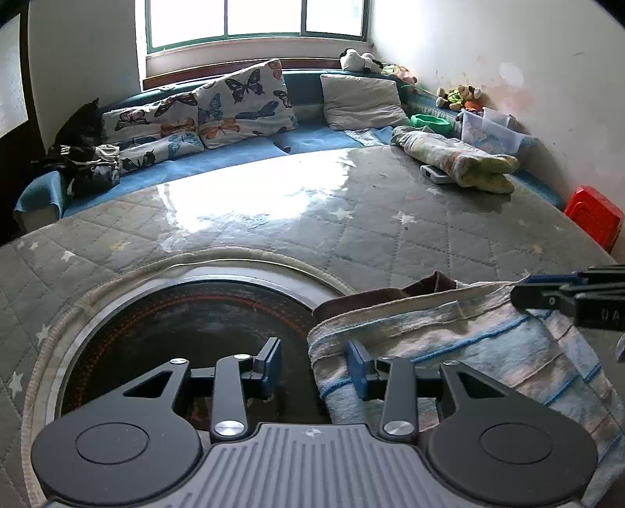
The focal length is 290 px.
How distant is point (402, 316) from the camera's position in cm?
17.7

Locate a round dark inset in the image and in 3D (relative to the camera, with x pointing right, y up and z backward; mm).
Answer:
(188, 324), at (-98, -38, -207)

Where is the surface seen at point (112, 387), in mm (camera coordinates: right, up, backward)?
(-146, -80, -161)

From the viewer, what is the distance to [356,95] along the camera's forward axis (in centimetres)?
165.9

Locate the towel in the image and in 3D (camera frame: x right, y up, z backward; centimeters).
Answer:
(469, 344), at (9.7, -4.4, -16.3)

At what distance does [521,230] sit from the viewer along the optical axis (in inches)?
12.62

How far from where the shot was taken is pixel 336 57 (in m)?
2.126

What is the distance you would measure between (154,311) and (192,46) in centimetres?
247.0

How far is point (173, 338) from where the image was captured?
0.197m

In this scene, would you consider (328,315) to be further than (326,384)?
Yes

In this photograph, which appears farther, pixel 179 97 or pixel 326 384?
pixel 179 97

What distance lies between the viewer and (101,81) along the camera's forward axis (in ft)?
3.593

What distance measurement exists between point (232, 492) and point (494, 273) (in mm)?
291

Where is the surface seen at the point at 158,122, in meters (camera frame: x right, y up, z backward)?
(-0.867, 0.844, -1.272)

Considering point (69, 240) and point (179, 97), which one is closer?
point (69, 240)

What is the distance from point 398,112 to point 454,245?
6.016ft

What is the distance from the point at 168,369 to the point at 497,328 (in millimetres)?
195

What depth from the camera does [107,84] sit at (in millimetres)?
1132

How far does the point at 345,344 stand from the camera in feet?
0.541

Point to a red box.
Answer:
[596,215]
